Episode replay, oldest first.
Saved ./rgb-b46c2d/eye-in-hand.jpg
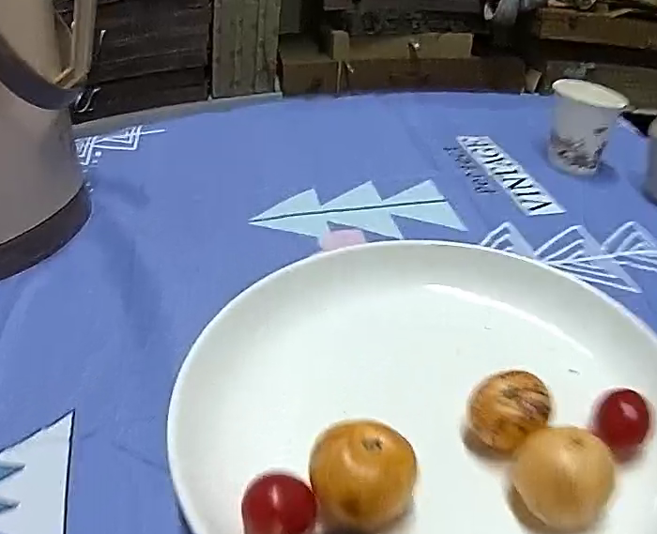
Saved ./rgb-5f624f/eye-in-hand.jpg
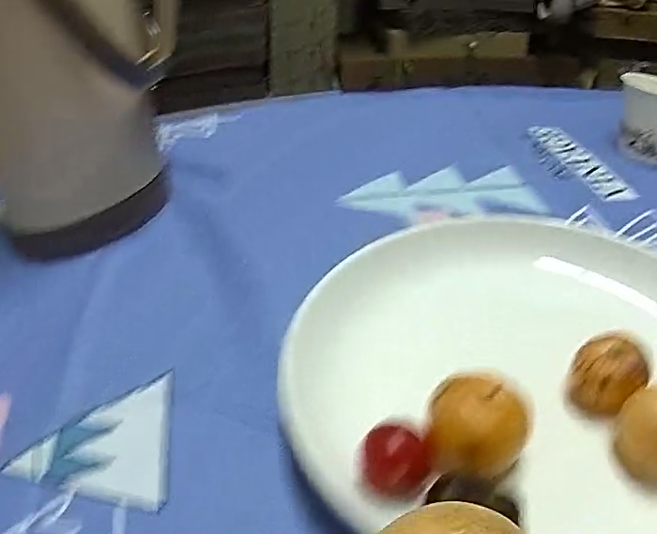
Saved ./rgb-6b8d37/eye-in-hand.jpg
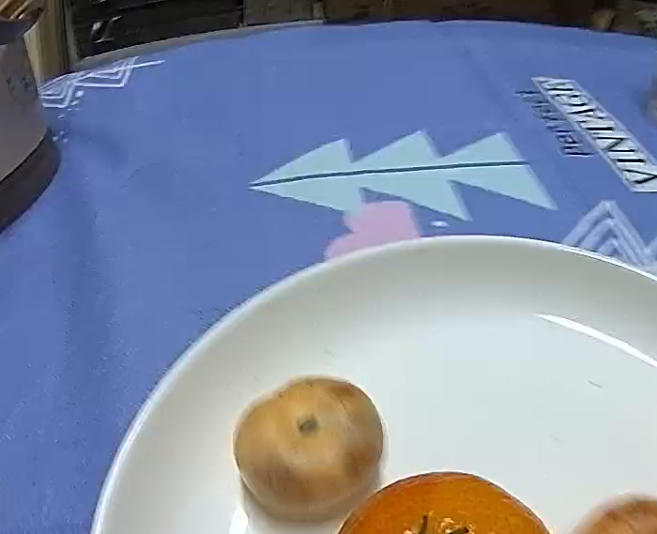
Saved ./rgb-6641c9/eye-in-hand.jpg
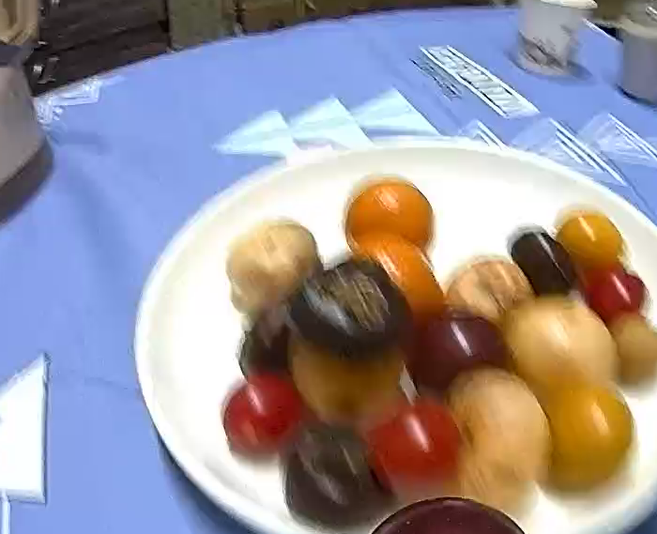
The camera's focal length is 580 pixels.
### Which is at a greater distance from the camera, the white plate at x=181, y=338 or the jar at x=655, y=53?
the jar

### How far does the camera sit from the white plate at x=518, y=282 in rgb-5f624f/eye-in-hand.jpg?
34.0 centimetres

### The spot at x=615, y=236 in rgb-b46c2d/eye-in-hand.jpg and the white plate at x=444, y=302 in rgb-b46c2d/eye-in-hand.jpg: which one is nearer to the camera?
the white plate at x=444, y=302 in rgb-b46c2d/eye-in-hand.jpg

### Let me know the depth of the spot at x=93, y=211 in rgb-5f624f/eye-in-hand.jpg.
44.8 centimetres

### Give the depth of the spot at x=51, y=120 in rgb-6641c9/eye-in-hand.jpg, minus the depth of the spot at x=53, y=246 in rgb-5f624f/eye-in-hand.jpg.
9.6 centimetres

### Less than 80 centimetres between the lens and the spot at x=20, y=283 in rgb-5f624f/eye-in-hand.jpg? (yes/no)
yes

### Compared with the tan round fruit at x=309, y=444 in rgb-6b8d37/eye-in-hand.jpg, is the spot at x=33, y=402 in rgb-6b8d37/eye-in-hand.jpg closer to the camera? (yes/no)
no

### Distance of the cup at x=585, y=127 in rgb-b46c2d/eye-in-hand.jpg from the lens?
50.5 centimetres

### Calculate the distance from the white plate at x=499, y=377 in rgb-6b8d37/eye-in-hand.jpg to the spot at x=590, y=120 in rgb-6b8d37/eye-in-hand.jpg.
27.2 centimetres

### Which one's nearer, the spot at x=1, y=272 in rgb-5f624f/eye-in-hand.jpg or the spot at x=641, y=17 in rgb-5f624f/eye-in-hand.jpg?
the spot at x=1, y=272 in rgb-5f624f/eye-in-hand.jpg

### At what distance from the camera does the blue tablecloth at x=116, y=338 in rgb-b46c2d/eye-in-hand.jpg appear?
34.8 centimetres

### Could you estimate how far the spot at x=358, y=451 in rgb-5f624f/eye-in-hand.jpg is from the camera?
24.1 centimetres

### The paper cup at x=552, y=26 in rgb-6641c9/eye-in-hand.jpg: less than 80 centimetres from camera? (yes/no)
yes

